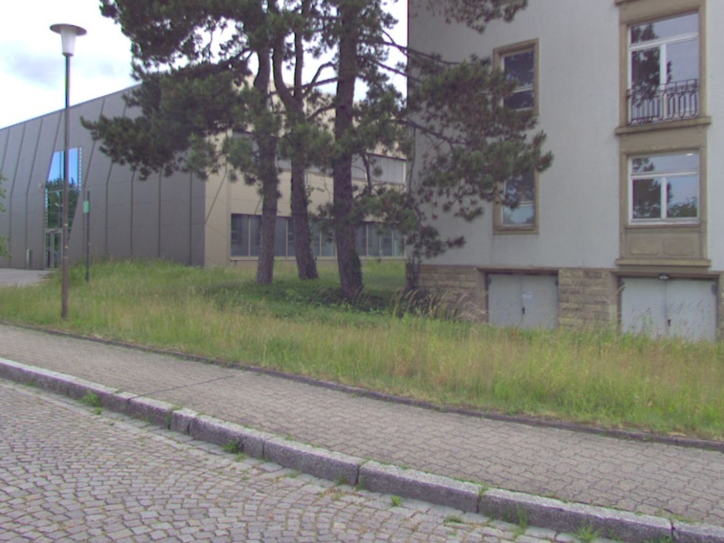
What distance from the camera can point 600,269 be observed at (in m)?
18.6

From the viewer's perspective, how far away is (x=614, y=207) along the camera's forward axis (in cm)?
1830

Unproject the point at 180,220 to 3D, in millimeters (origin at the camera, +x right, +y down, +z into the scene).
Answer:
(-8891, -2419, 32093)

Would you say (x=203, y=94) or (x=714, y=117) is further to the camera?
(x=714, y=117)

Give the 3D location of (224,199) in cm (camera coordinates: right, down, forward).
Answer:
(-656, -333, 3142)

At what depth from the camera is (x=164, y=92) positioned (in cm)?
1431

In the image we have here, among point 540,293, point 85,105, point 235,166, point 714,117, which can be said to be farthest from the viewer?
point 85,105

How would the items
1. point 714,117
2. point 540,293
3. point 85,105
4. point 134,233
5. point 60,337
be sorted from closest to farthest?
1. point 60,337
2. point 714,117
3. point 540,293
4. point 134,233
5. point 85,105

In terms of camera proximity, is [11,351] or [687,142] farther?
[687,142]

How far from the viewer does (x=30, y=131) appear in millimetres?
43634

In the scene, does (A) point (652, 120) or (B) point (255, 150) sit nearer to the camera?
(B) point (255, 150)

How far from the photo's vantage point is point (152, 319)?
11.6 meters

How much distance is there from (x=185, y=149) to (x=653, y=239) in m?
12.3

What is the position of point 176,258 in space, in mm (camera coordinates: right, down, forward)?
(-9207, -636, 32544)

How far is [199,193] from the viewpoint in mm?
30835

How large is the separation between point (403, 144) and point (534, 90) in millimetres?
11122

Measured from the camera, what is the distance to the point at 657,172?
58.1 feet

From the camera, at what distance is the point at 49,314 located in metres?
12.4

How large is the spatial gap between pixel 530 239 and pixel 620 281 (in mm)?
2774

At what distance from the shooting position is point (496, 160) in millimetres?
14774

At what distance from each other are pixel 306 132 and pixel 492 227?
914 cm

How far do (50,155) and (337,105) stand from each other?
31898mm

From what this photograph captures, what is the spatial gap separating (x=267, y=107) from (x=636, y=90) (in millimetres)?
11336
